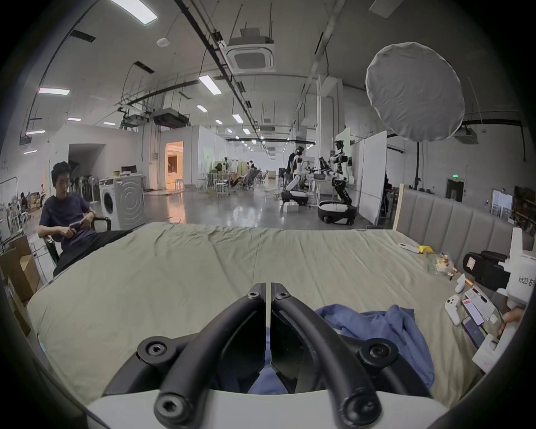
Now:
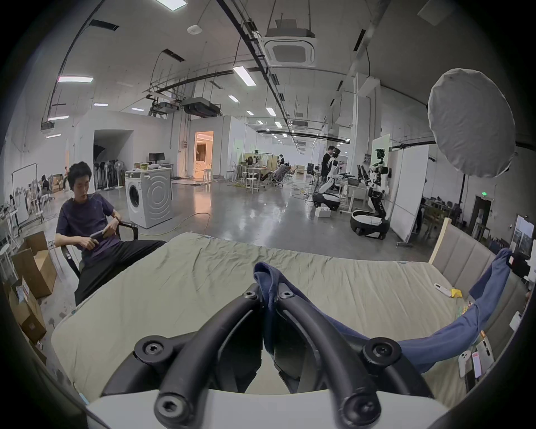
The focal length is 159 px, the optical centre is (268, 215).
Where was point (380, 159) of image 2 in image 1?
[340, 150]
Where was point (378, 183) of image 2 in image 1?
[340, 172]
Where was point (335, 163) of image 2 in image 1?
[299, 160]
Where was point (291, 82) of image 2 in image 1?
[256, 89]
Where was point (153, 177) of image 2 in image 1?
[126, 183]
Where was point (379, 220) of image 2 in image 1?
[345, 207]
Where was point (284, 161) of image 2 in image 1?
[254, 166]
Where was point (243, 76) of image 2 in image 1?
[209, 85]
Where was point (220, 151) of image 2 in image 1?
[190, 160]
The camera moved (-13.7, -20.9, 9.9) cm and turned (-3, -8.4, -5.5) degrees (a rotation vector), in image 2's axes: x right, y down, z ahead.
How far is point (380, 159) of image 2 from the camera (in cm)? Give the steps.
In image 1: (340, 150)
Lens distortion: too large to triangulate
Depth by eye ≈ 217.7 cm
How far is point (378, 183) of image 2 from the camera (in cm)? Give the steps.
In image 1: (340, 172)
Lens distortion: too large to triangulate
Depth by eye ≈ 217.8 cm
